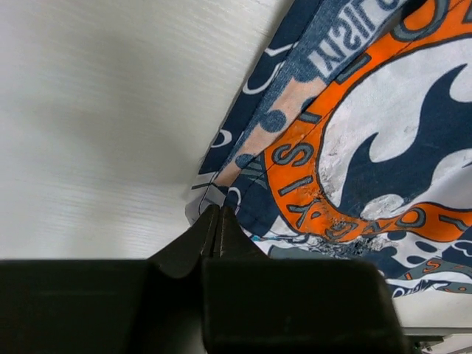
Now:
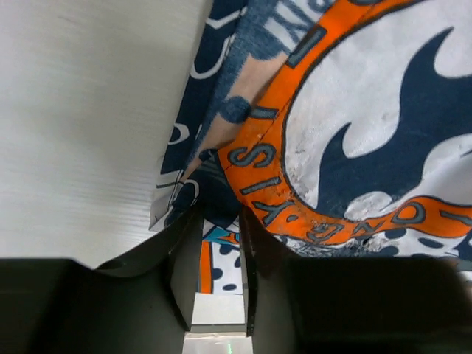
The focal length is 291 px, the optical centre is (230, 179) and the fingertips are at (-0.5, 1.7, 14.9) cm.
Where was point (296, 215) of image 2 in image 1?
[320, 212]
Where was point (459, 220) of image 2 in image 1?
[455, 224]
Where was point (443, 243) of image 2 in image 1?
[436, 247]
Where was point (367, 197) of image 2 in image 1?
[383, 198]
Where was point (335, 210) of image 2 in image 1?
[353, 210]
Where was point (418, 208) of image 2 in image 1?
[420, 213]
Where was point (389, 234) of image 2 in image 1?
[391, 235]
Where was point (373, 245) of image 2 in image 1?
[376, 244]
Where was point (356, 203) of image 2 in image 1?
[372, 204]
